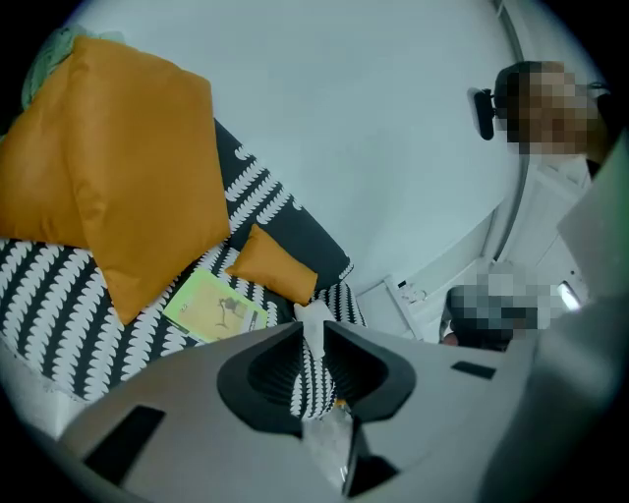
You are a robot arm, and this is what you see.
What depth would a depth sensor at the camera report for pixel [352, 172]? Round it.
Estimated at 54 cm.

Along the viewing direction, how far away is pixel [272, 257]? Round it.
Roughly 51 cm.

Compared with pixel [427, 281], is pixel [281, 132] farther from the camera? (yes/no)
no

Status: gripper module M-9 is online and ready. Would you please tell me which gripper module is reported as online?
The gripper module reported as online is M-9.

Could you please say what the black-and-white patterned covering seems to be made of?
Fabric, it seems.

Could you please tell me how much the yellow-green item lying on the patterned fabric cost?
I'm sorry, but the photo doesn't show what it cost.

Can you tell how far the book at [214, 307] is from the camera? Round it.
About 31 cm.

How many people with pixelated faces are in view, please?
There appear to be two people with pixelated faces.

